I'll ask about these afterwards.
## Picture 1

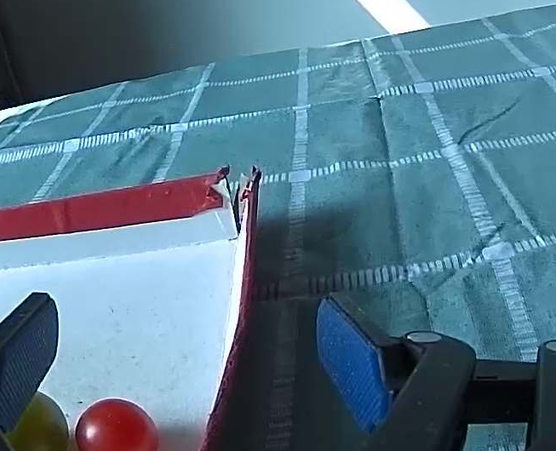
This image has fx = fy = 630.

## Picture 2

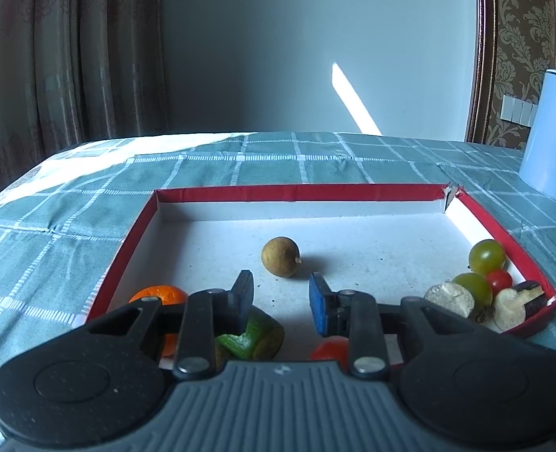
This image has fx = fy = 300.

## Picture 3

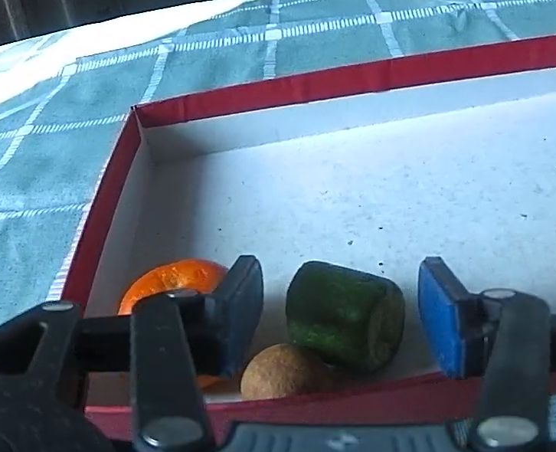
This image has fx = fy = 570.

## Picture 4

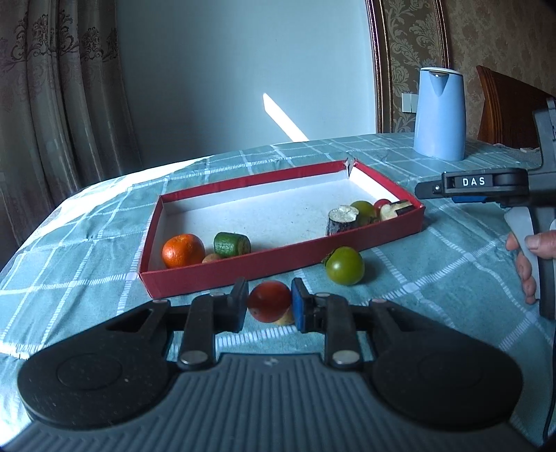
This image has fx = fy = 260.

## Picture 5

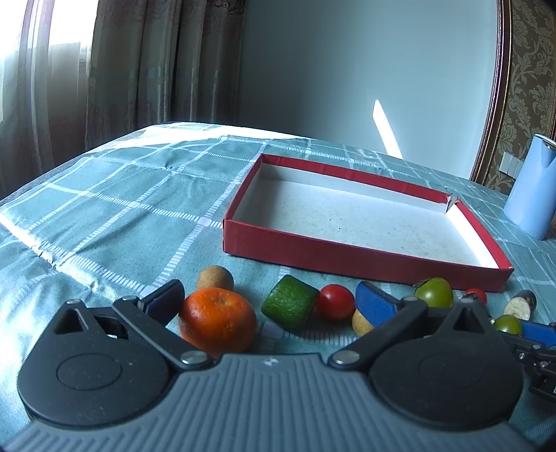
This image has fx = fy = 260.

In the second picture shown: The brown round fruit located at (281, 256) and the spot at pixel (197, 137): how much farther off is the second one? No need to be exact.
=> 33 cm behind.
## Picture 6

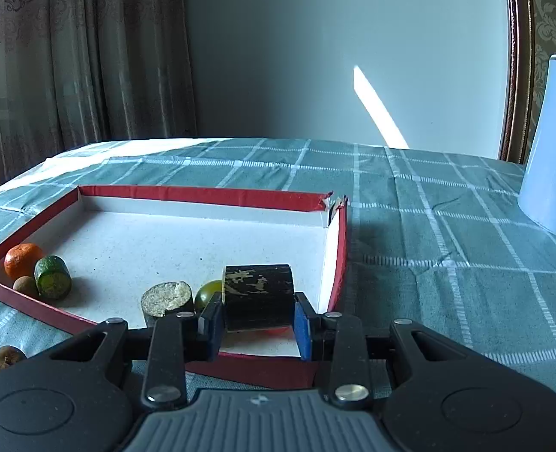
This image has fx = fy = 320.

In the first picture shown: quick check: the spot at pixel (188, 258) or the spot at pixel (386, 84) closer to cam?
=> I'd say the spot at pixel (188, 258).
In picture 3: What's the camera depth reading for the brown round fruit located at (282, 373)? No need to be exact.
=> Approximately 15 cm.
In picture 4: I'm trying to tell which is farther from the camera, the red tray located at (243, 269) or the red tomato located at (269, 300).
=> Probably the red tray.
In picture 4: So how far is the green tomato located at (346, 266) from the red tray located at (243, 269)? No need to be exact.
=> About 9 cm apart.
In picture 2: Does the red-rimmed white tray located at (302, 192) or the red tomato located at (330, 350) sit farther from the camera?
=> The red-rimmed white tray.
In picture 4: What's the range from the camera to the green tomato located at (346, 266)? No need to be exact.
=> The depth is 21 cm.
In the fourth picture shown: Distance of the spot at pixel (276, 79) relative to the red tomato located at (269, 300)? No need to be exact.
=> 115 cm
